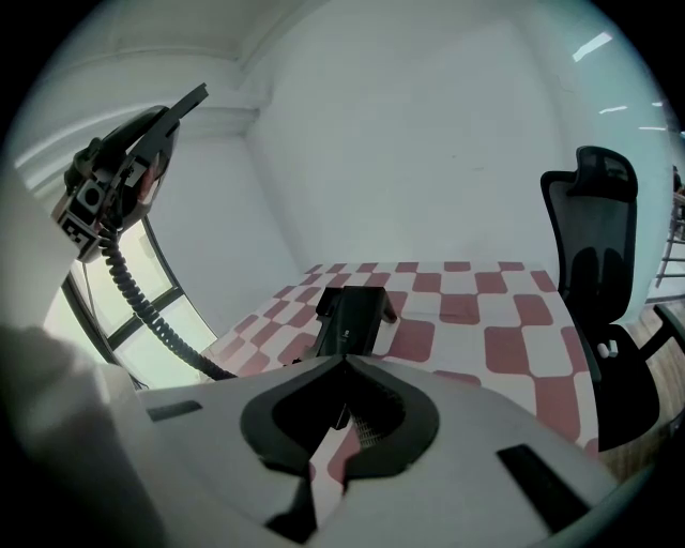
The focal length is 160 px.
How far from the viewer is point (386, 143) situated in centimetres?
74.7

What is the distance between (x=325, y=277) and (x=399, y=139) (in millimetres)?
838

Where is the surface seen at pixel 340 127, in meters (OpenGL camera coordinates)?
(-0.026, 0.906, -0.800)

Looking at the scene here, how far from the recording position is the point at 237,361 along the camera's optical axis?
31.9 centimetres

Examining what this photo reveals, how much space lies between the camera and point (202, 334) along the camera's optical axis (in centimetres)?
116.9

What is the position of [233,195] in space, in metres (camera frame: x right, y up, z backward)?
(-0.967, 0.690, -1.167)

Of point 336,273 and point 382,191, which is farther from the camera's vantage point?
point 382,191

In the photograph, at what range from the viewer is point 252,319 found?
0.479m

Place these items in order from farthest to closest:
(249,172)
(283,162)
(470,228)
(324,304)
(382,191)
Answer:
(249,172) → (283,162) → (382,191) → (470,228) → (324,304)

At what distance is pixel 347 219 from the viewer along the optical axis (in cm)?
112.8

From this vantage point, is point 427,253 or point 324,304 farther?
point 427,253

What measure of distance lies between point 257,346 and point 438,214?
101.6 centimetres

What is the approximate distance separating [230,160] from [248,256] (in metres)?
0.911

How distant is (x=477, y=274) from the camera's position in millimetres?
321

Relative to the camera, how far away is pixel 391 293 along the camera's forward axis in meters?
0.377

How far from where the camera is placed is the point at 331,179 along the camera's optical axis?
1.020m

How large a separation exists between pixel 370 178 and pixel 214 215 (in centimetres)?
121.5

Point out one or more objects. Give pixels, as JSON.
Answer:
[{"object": "coiled cord", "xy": [131, 292]}]
